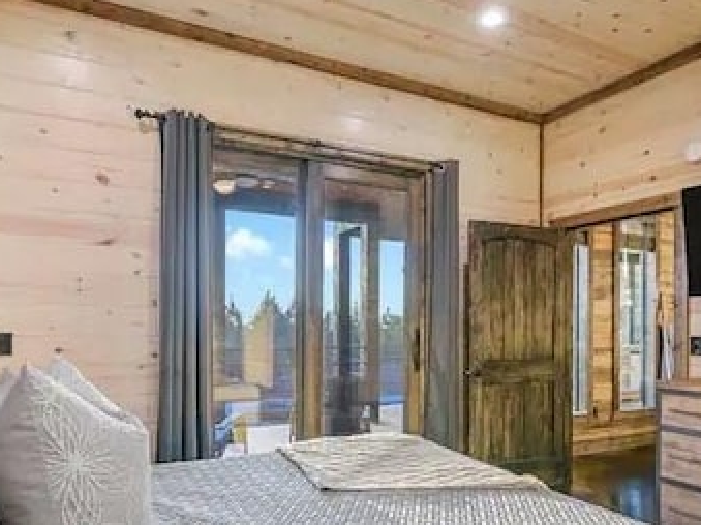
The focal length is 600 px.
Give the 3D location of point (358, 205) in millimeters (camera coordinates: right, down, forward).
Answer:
(61, -372, 4190)

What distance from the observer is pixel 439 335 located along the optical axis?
4.12 m

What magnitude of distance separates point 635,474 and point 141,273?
13.7 ft

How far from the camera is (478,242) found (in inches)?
168

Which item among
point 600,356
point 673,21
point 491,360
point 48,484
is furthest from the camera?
point 600,356

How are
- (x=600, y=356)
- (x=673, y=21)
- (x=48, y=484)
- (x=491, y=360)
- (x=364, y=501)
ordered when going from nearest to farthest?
1. (x=48, y=484)
2. (x=364, y=501)
3. (x=673, y=21)
4. (x=491, y=360)
5. (x=600, y=356)

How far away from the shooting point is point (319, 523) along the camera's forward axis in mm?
1500

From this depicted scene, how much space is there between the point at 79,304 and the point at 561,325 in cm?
334

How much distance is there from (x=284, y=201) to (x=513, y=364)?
202 cm

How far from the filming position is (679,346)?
3.71m

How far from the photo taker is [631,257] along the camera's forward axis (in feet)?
20.8

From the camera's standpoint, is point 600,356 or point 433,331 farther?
point 600,356

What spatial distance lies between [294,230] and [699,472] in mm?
2689

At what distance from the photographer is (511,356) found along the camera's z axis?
4.32 m

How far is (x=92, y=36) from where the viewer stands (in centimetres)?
339

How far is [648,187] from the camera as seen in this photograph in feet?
13.1

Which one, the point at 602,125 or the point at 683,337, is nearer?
the point at 683,337

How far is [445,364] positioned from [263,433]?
4.33ft

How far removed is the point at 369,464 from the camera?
6.68 feet

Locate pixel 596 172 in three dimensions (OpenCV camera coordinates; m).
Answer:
(1.78, -0.63, 4.40)

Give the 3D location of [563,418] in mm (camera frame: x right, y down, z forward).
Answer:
(1632, 1204, 4449)

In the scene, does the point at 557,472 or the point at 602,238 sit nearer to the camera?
the point at 557,472

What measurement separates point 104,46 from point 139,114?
0.39m
